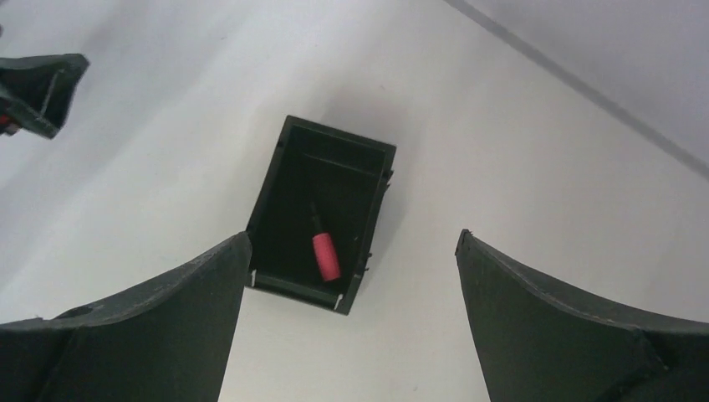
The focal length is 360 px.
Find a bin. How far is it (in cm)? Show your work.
Position in the image: (339, 136)
Edge pixels: (292, 298), (340, 130)
Size in the image = sqrt((340 - 292)^2 + (298 - 130)^2) = 175 px
Real size ≈ 18.1 cm
Distance = focal length * real size / size in the image = 360 * 18.1 / 175 = 37.2 cm
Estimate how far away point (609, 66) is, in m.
0.474
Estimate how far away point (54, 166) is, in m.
0.407
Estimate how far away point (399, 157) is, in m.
0.448
